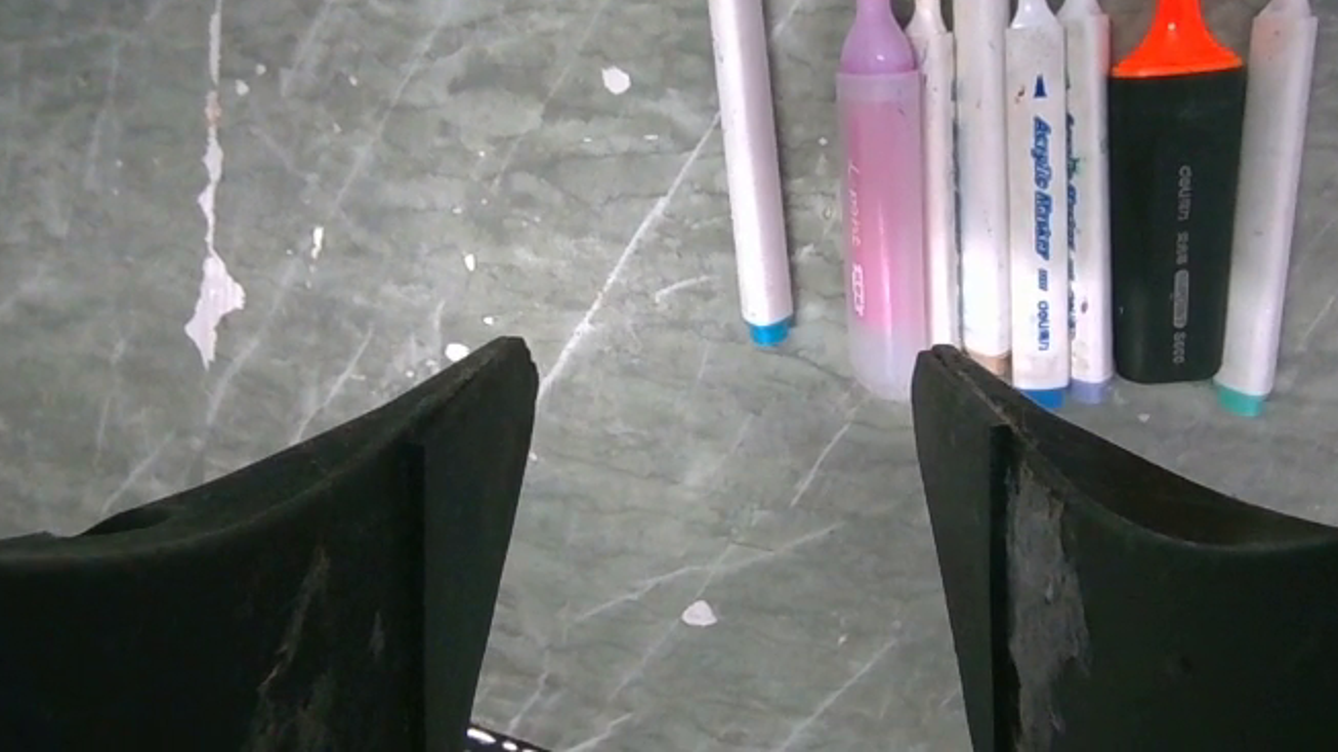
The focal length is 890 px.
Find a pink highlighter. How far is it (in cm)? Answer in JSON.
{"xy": [877, 64], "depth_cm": 19.8}
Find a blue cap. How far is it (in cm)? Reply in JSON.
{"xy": [769, 332], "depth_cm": 22.8}
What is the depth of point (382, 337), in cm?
26.4
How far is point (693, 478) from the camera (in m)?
0.256
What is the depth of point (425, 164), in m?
0.245
